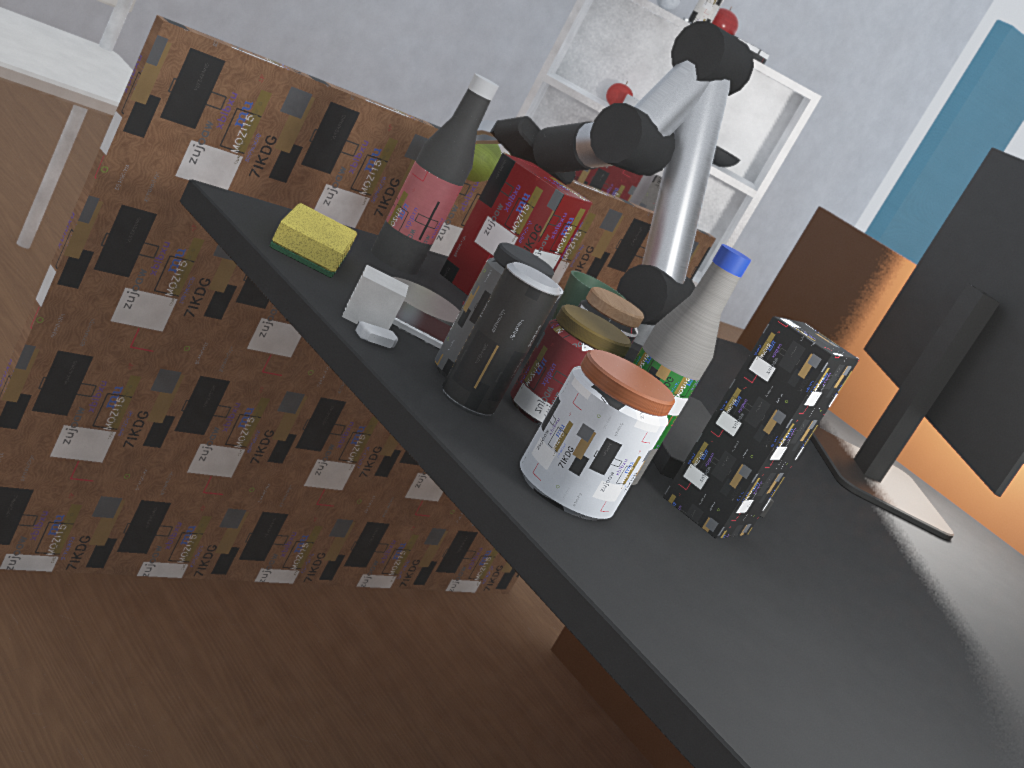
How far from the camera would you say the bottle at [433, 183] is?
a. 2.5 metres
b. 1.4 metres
b.
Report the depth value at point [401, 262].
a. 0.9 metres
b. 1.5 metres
b.
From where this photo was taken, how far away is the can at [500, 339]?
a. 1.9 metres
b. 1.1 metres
b.
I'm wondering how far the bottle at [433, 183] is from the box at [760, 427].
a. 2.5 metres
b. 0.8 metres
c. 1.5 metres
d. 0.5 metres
d.
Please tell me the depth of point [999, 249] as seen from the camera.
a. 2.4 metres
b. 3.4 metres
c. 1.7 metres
c.
